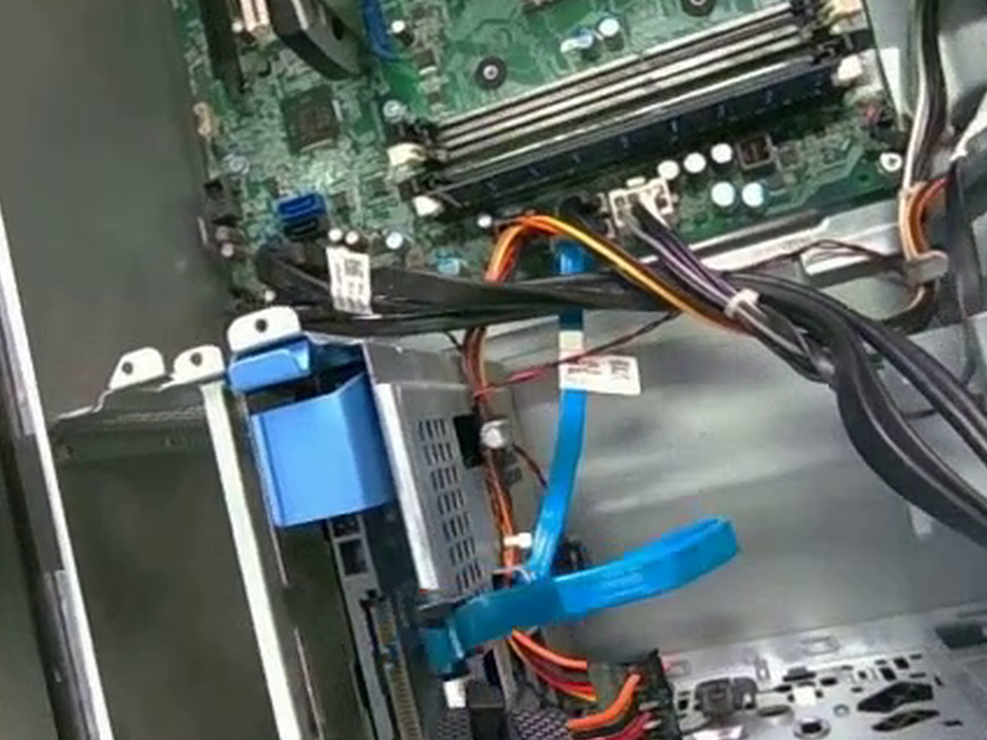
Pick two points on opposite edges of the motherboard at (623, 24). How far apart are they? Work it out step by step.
Physical span ~ 25.0 cm
Edges: (186, 63), (863, 4)
Apparent span = sqrt((863 - 186)**2 + (63 - 4)**2) = 680 px
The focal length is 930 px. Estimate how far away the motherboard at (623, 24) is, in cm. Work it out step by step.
Depth = focal length * physical span / apparent span = 930 * 25.0 / 680 = 34.2 cm
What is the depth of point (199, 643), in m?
0.283
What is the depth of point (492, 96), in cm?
33.6
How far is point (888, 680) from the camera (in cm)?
28.5
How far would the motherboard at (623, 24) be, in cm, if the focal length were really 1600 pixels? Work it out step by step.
Depth = focal length * physical span / apparent span = 1600 * 25.0 / 680 = 58.8 cm
